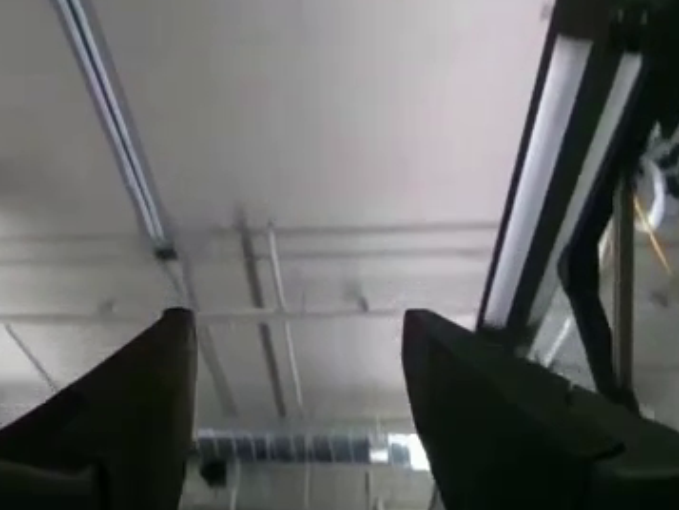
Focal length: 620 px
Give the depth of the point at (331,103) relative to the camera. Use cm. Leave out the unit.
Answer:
237.4
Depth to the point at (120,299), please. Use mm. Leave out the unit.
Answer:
3531
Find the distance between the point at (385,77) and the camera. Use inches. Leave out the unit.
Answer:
89.4
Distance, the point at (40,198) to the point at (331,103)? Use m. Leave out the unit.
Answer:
1.609
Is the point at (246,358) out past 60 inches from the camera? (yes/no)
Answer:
Yes
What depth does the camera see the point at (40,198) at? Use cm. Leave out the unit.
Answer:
293.6
